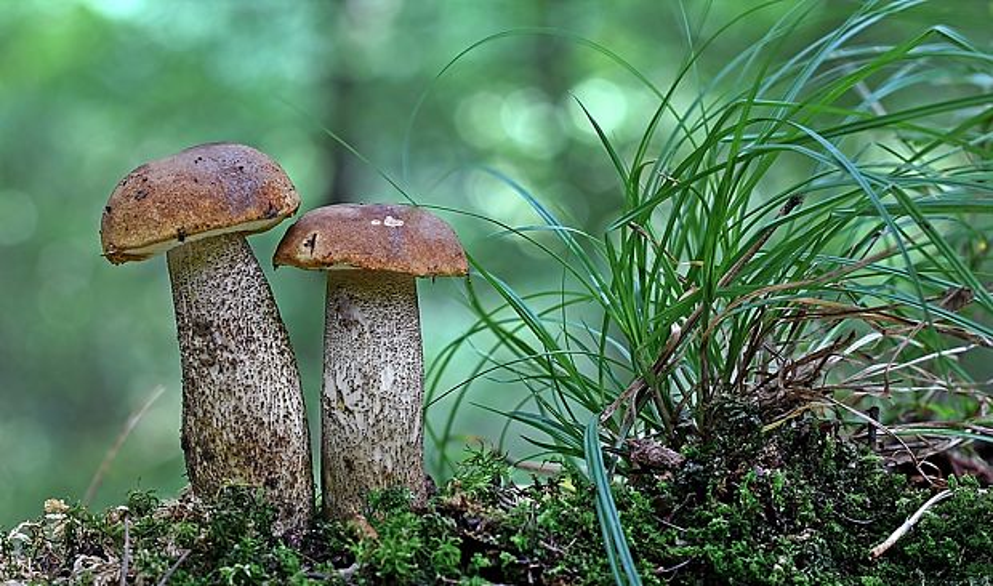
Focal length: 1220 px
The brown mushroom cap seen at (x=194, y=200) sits 39 centimeters from the camera.
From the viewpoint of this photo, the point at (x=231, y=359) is 42 centimeters away.
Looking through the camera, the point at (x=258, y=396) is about 42 centimeters away.
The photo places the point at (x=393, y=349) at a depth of 43 centimeters.
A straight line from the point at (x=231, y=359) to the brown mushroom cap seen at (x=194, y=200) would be 6 centimeters long.
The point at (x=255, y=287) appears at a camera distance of 43 centimeters.
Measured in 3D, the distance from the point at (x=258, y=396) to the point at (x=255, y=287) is 4 centimeters.
